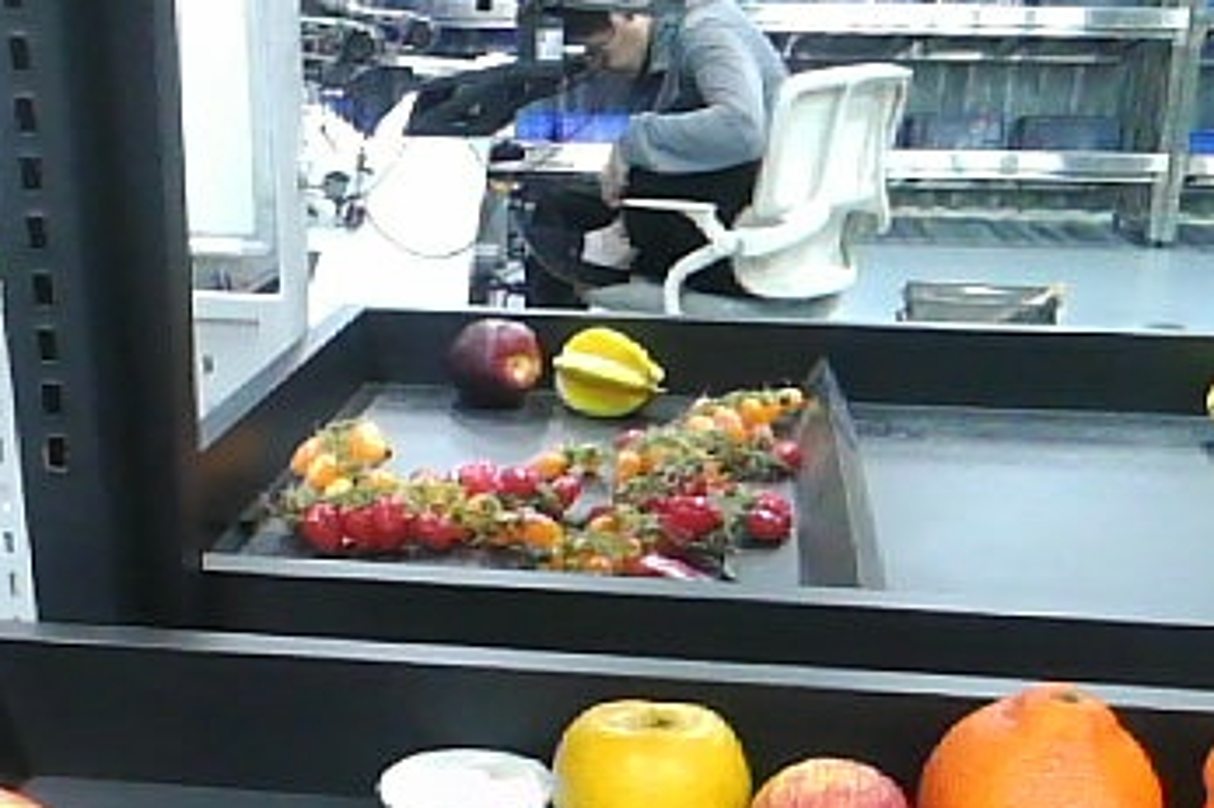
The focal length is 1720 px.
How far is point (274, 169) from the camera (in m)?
1.42
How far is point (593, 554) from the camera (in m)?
1.07
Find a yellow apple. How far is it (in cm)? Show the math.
Location: (648, 771)
Opposite edges: (554, 795), (750, 795)
Apparent size = 750 − 554 = 196 px
True size ≈ 8.0 cm
Depth = focal length × true size ÷ apparent size = 1720 × 8.0 ÷ 196 = 70.2 cm
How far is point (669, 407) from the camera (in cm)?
148.4
